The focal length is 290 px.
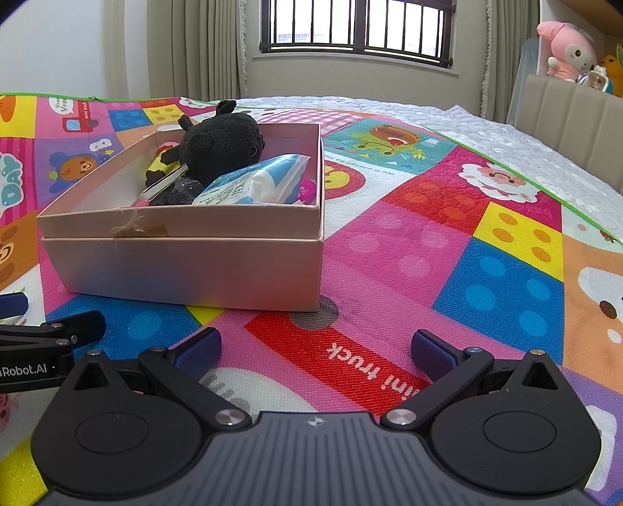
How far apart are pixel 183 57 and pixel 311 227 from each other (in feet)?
7.220

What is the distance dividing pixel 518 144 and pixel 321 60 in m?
1.548

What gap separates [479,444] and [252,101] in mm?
1187

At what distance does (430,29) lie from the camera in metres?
1.485

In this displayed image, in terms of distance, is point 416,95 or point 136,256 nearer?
point 136,256

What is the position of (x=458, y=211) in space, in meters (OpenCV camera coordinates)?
(0.142, -0.053, 0.265)

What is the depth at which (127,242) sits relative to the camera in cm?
13.4

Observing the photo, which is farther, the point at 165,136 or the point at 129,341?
the point at 165,136

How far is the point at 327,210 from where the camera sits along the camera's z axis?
26.3 centimetres

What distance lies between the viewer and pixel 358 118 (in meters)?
0.533

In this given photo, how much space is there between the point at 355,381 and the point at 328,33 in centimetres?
220.8

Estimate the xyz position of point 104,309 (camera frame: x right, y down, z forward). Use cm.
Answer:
(-14.2, 3.1, 15.6)

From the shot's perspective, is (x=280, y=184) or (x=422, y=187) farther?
(x=422, y=187)

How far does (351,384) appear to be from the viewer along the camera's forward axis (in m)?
0.127

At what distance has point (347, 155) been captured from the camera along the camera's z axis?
0.395 metres

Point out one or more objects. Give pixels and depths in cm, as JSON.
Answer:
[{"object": "plush toy", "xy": [221, 146], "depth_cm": 22.5}, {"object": "packet", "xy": [257, 182], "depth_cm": 17.2}, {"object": "box", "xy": [187, 272], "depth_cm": 14.7}]

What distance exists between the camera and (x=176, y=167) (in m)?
0.252

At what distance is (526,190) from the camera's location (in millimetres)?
312
